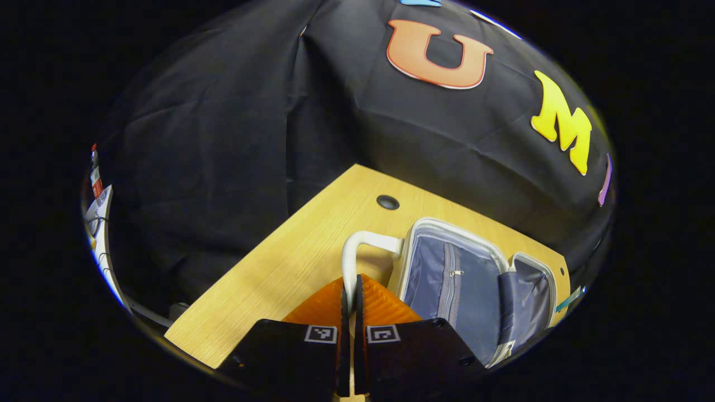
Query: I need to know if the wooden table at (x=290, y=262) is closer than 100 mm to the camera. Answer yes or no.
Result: No
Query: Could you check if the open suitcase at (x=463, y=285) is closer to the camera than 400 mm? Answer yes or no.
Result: Yes
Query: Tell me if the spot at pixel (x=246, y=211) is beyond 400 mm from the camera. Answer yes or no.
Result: Yes
